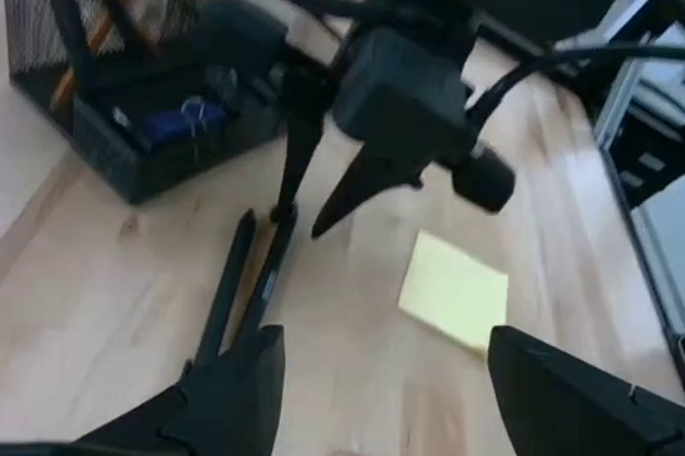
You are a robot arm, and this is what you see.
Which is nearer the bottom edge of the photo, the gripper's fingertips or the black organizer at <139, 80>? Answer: The gripper's fingertips are closer to the bottom edge than the black organizer at <139, 80>.
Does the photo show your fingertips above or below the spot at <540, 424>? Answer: In the photo, the fingertips are above the spot at <540, 424>.
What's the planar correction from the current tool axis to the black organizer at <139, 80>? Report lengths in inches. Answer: Go 5.2 inches to the left and 2.4 inches up.
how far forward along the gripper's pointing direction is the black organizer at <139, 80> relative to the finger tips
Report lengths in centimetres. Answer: 20.3 centimetres forward.
